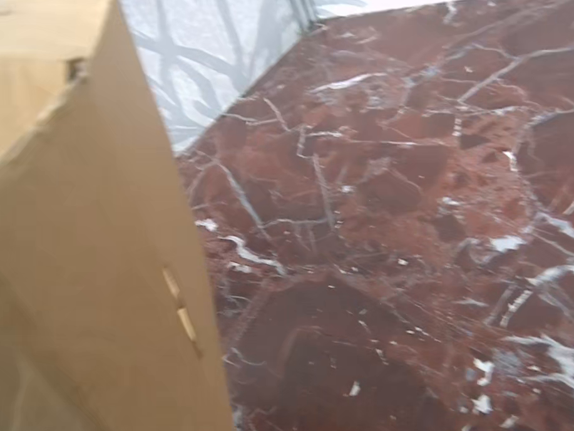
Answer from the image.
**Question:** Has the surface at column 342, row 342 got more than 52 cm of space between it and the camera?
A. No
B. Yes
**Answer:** A.

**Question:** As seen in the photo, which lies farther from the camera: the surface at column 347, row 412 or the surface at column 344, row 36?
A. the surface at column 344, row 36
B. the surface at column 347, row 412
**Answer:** A.

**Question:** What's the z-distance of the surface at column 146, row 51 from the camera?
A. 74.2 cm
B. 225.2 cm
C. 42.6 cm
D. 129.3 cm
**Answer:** A.

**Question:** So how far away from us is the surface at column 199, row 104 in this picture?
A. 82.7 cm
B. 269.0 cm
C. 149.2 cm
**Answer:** A.

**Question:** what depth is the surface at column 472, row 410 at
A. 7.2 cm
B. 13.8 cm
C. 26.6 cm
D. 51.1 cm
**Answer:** C.

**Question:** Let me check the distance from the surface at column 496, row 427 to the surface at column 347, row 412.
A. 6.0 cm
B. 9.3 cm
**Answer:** B.

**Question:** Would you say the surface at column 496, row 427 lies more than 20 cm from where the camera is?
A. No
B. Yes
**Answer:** B.

